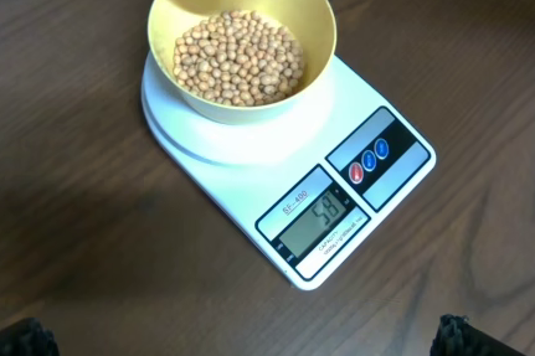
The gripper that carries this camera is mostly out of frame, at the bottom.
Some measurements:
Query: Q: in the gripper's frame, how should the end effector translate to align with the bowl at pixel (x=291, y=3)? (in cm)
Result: 3.2 cm to the right, 7.5 cm up
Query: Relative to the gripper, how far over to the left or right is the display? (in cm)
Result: 5.6 cm to the right
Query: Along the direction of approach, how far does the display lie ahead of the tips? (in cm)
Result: 18.4 cm
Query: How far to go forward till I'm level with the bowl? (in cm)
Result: 24.0 cm
